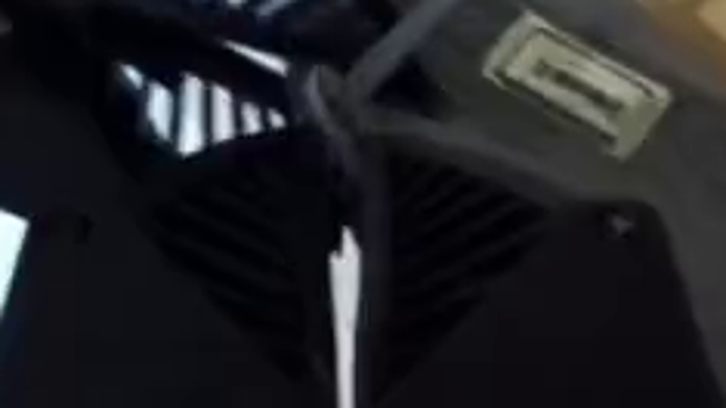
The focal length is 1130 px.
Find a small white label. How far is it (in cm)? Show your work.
Location: (545, 63)
Edges: (501, 34), (650, 128)
Size in the image = √((650 − 501)² + (128 − 34)²) = 176 px
Actual size ≈ 3.8 cm
Depth = focal length × actual size / size in the image = 1130 × 3.8 / 176 = 24.4 cm
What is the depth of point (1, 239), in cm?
43.4
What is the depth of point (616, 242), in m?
0.138
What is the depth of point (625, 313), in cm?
12.7
